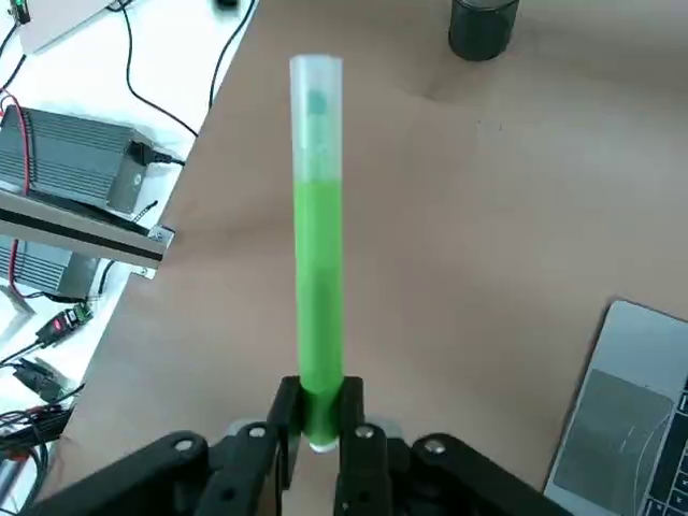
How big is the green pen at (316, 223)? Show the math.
True span: about 12.6 cm
Edges: (315, 55), (318, 450)
Span in pixels = sqrt((318 - 315)^2 + (450 - 55)^2) = 395 px
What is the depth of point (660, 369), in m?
0.457
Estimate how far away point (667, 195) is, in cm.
48.5
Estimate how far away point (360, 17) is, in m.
0.603
